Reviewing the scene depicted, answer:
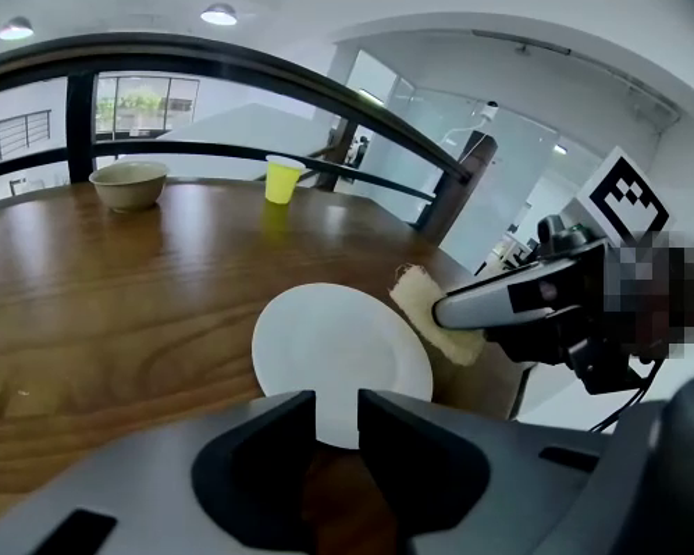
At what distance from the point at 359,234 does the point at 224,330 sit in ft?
1.03

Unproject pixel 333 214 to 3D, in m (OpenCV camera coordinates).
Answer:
(-0.029, -0.135, 0.446)

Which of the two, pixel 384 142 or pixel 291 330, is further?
pixel 384 142

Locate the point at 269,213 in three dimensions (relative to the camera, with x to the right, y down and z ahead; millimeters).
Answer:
(-132, -110, 340)

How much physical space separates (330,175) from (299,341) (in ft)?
7.97

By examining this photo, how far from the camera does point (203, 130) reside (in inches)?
52.40

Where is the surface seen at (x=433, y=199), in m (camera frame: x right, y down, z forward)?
(0.489, -0.444, 1.127)

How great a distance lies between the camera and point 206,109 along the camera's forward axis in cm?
320.0

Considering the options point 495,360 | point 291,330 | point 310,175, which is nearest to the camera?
point 291,330

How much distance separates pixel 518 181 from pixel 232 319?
3.60 m

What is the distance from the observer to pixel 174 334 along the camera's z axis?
0.418ft

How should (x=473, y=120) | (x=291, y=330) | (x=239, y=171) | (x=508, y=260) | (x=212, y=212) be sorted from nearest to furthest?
(x=291, y=330)
(x=212, y=212)
(x=239, y=171)
(x=473, y=120)
(x=508, y=260)

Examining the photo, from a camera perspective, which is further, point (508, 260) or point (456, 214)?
point (508, 260)

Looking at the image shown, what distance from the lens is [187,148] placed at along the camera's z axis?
380 millimetres

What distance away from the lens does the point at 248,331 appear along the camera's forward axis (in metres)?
0.16

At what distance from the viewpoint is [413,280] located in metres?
0.16

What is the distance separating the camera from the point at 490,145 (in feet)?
3.56

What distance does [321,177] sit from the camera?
226.5cm

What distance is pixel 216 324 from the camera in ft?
0.49

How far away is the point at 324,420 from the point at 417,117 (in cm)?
443.7

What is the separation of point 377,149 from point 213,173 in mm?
3198

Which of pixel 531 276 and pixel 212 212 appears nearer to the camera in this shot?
pixel 531 276

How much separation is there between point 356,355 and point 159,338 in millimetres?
159
